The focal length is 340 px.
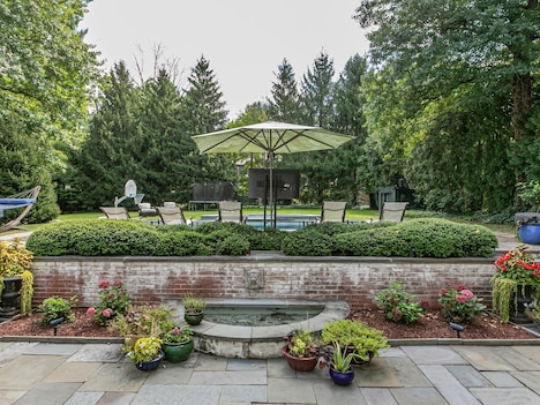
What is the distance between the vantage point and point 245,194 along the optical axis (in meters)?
23.4

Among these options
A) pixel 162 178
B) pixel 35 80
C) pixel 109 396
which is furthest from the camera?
pixel 162 178

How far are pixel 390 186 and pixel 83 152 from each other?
17448mm

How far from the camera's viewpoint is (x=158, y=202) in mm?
19842

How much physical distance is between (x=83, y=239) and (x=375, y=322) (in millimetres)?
4414

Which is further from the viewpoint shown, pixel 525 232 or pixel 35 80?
pixel 35 80

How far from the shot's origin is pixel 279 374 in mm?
3275

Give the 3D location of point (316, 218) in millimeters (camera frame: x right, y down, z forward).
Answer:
(1381, 474, 10101)

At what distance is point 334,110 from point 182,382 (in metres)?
24.0

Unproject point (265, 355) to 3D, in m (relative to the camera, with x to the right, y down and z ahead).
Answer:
(-0.05, 1.63, 3.60)

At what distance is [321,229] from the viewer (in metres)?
5.83

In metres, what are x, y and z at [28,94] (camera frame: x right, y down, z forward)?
(-7.72, -3.47, 10.46)

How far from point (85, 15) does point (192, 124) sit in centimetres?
887

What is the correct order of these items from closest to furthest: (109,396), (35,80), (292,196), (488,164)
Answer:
(109,396)
(292,196)
(35,80)
(488,164)

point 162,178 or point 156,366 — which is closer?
point 156,366

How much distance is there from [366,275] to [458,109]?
10.3 metres

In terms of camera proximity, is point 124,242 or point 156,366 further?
point 124,242

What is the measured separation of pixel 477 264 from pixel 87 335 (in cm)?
545

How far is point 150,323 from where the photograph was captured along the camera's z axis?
361 centimetres

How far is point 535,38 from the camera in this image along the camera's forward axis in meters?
9.86

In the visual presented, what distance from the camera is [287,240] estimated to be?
5329mm

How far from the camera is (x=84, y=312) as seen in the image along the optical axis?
4.76m

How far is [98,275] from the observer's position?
195 inches
